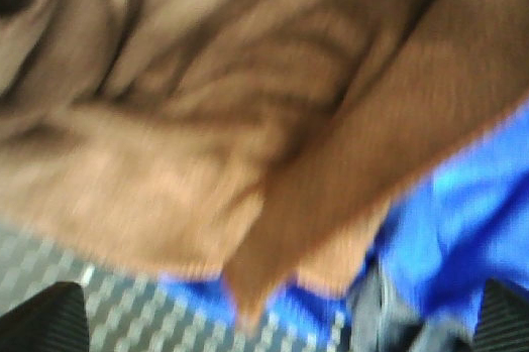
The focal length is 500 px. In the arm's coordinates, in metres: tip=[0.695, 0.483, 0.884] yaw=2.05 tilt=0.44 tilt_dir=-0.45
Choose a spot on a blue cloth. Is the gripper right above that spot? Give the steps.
Blue cloth: at (506, 209)
Going straight down, the gripper lands at: (310, 254)
Error right in the image ≈ 0.054 m
Error up in the image ≈ -0.011 m (as if seen from straight overhead; perspective puts the point's pixel above the landing spot)
Image right, in the arm's axes = (cos(yaw), sin(yaw)) = (cos(2.05), sin(2.05)) = (-0.461, 0.887)
Image up, in the arm's axes = (-sin(yaw), cos(yaw)) = (-0.887, -0.461)
Move = error right · image right + error up · image up = 0.054 · (-0.461, 0.887) + (-0.011) · (-0.887, -0.461) = (-0.015, 0.053) m
Goal = tip + move = (0.695, 0.483) + (-0.015, 0.053) = (0.680, 0.536) m
Distance to move = √((-0.015)² + 0.053²) = 0.055 m
Lined up (within 0.02 m)? 0.055 ≥ 0.02, so no
